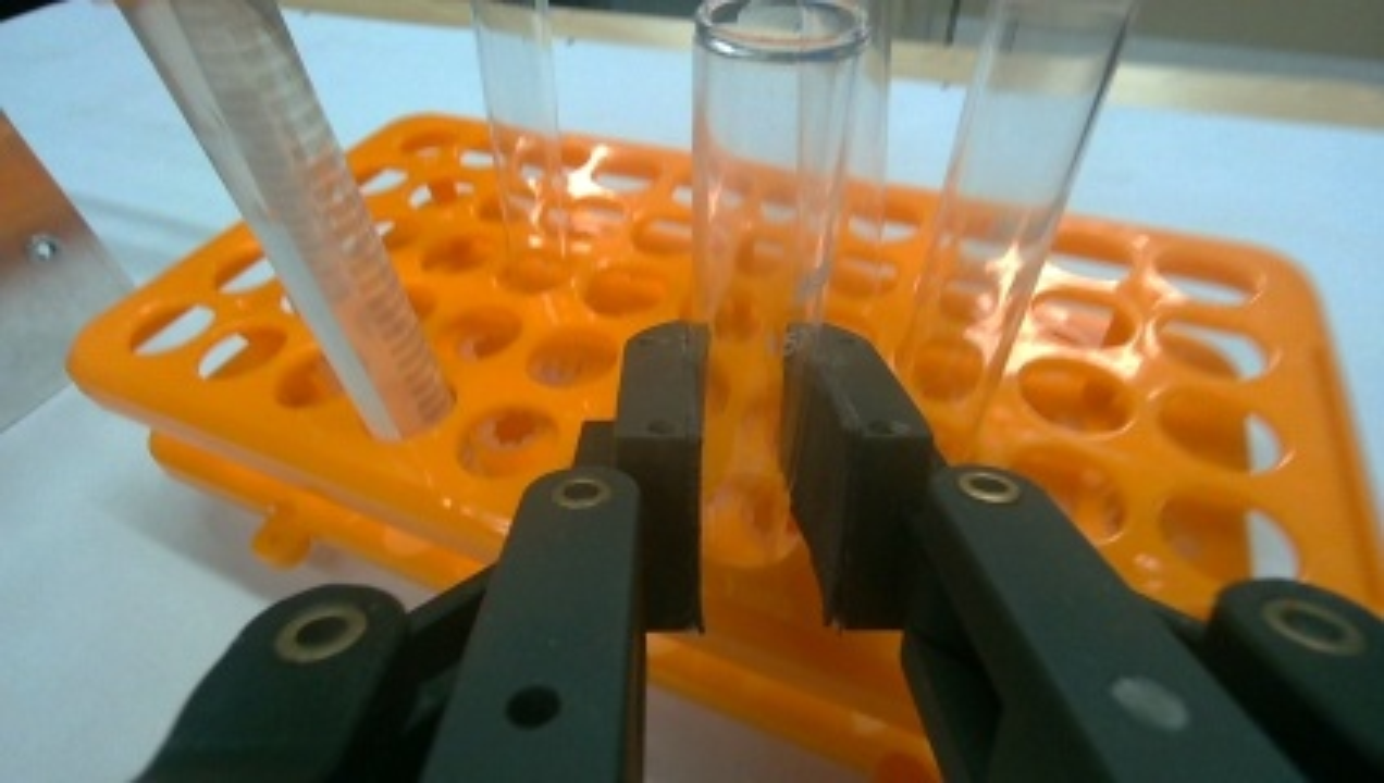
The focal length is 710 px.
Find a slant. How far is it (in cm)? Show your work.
Position in the image: (285, 210)
Edges: (249, 227), (348, 169)
Size in the image = sqrt((348 - 249)**2 + (227 - 169)**2) = 115 px
True size ~ 1.6 cm
Distance = focal length * true size / size in the image = 710 * 1.6 / 115 = 9.9 cm
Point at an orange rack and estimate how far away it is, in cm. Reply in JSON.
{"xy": [1176, 425], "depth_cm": 12.1}
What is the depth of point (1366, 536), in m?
0.102
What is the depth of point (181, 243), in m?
0.271
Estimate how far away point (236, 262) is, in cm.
17.4
